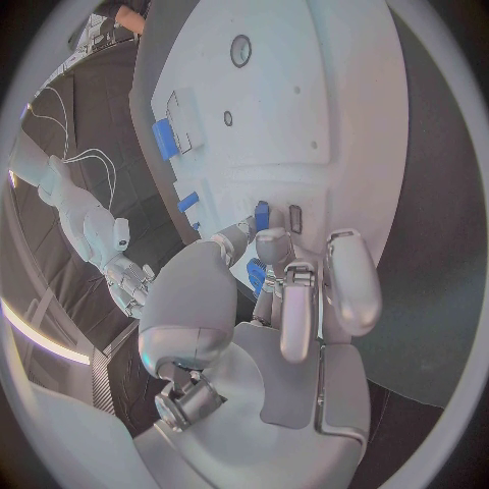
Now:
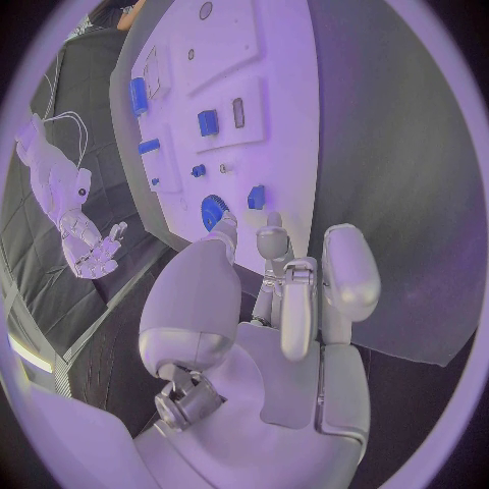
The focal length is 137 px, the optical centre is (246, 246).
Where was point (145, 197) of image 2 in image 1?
[183, 221]
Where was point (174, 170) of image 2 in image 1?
[217, 224]
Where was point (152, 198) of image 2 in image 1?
[191, 226]
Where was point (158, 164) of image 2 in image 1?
[198, 214]
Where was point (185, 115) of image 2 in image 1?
[227, 182]
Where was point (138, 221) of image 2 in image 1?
[174, 228]
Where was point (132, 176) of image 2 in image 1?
[168, 200]
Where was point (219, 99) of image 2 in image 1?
[270, 189]
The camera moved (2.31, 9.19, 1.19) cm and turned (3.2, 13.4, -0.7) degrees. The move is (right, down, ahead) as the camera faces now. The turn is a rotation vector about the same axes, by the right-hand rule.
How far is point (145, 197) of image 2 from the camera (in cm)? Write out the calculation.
In image 1: (183, 221)
Lens distortion: too large to triangulate
Estimated depth ~ 41.9 cm
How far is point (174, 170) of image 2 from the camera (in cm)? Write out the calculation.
In image 1: (217, 224)
Lens distortion: too large to triangulate
Estimated depth ~ 21.9 cm
